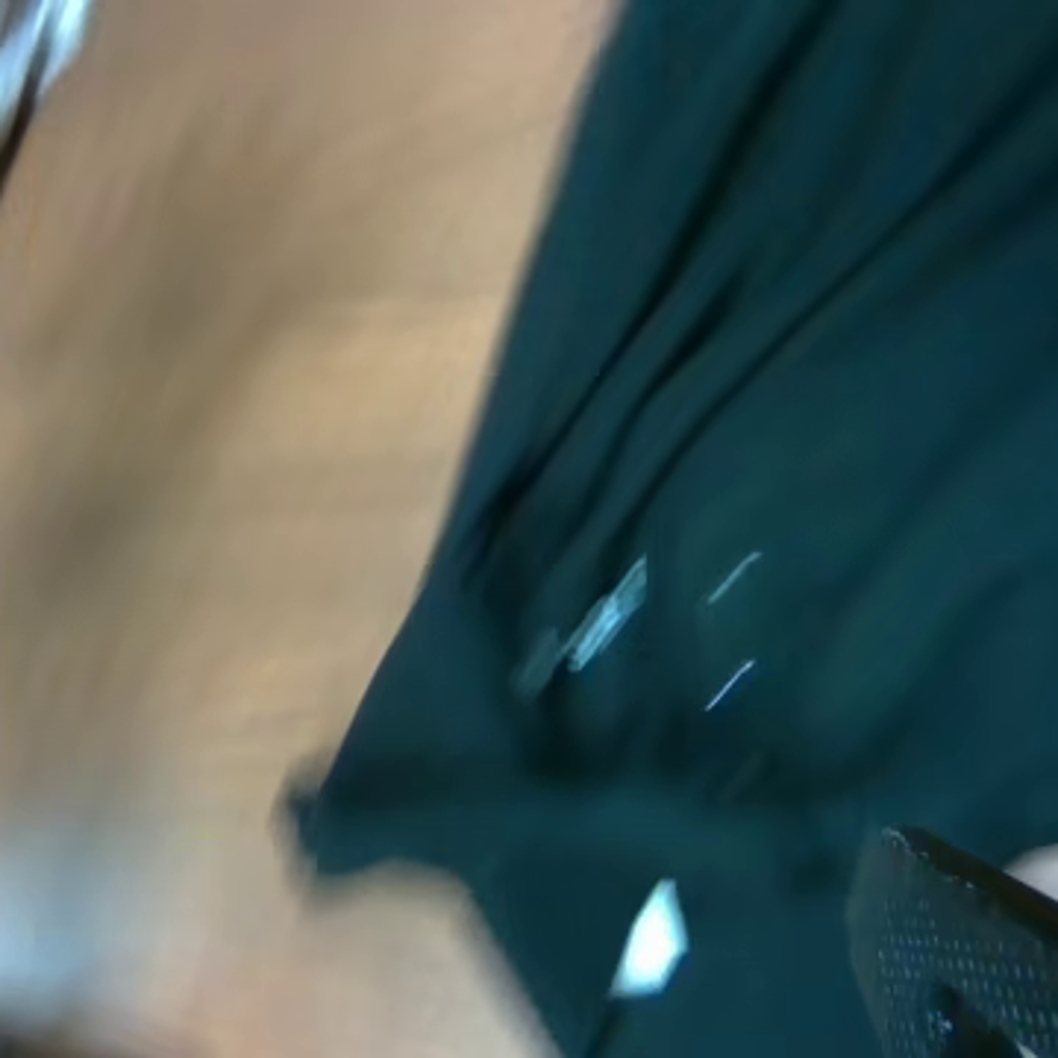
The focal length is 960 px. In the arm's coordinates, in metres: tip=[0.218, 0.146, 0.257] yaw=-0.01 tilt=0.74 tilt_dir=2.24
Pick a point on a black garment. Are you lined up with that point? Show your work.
Black garment: pixel (930, 339)
Spot straight below the gripper: (794, 715)
Error right in the picture ~ 0.047 m
Error up in the picture ~ 0.123 m
Picture right, in the arm's axes = (cos(yaw), sin(yaw)) = (cos(-0.01), sin(-0.01)) = (1.000, -0.010)
Picture up, in the arm's axes = (-sin(yaw), cos(yaw)) = (0.010, 1.000)
Move = error right * picture right + error up * picture up = 0.047 * (1.000, -0.010) + 0.123 * (0.010, 1.000) = (0.048, 0.123) m
Goal = tip + move = (0.218, 0.146) + (0.048, 0.123) = (0.266, 0.269) m
Distance to move = sqrt(0.048**2 + 0.123**2) = 0.132 m
Lined up (within 0.02 m)? 0.132 >= 0.02, so no
